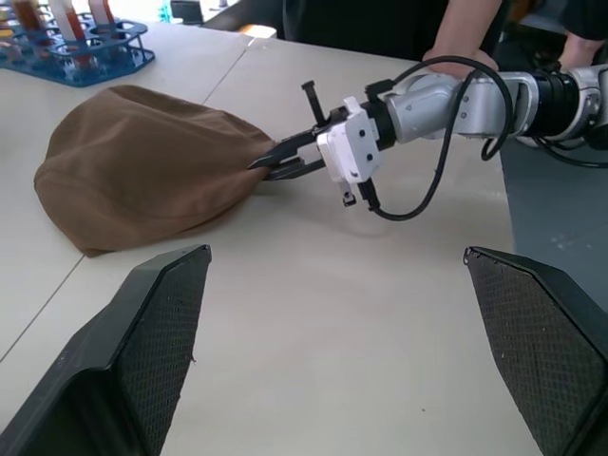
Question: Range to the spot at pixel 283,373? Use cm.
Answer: 25.9cm

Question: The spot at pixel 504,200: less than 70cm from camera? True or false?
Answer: true

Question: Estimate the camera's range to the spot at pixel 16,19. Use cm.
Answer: 50.8cm

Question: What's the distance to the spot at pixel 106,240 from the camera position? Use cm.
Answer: 31.7cm

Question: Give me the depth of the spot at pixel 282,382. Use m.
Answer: 0.255m

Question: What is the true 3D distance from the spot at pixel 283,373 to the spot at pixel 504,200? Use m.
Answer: 0.299m

